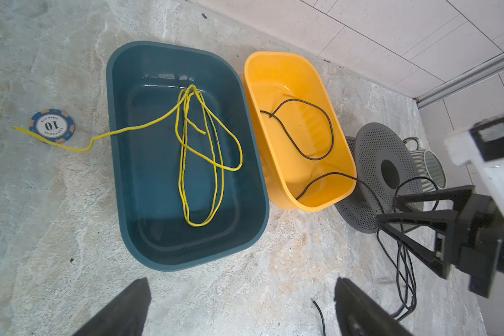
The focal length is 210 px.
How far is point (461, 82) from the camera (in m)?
0.636
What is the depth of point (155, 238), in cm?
25.3
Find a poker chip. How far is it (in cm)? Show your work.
Location: (51, 125)
Endpoints: (48, 139), (57, 109)
Apparent size = √((57 − 48)² + (139 − 109)²) = 31 px
True size ≈ 3.6 cm
Distance from the camera = focal length × true size / apparent size = 210 × 3.6 / 31 = 24.4 cm
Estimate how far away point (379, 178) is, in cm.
38.1
